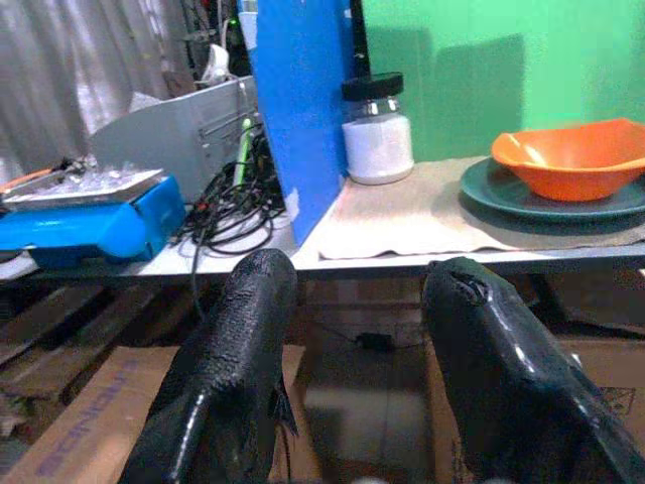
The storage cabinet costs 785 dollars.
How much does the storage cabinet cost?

785 dollars

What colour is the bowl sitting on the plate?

The bowl is orange.

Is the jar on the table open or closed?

The jar is closed with its lid on.

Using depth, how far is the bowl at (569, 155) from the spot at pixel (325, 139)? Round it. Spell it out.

Thirty-three centimetres.

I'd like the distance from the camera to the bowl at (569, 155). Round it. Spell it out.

Fifty-four centimetres.

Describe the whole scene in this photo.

Two black gripper fingers reach up in front of a white table holding tableware, a container and a heap of tangled cables. Upright panels divide the tabletop, and a grey curtain hangs in the background on the left. Cardboard is visible below the table.

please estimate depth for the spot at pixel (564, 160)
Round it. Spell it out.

Fifty-four centimetres.

